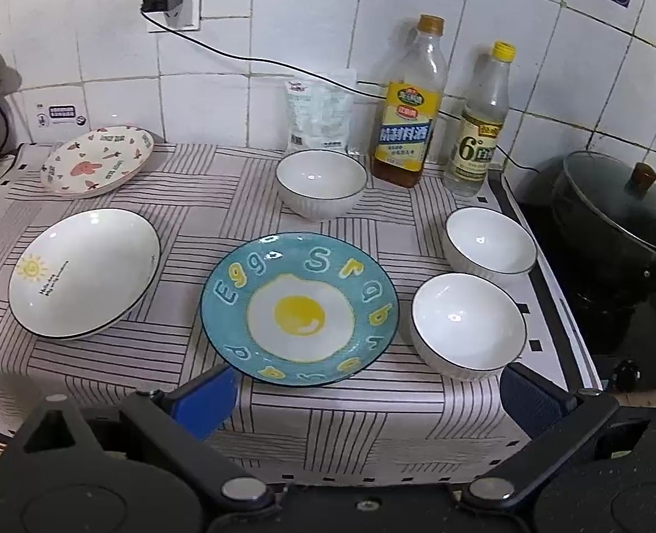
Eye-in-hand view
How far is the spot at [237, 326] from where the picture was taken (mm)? 407
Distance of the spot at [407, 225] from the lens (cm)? 58
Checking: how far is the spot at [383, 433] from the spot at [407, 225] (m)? 0.30
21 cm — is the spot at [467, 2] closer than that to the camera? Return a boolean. False
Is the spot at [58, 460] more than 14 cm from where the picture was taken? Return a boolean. False
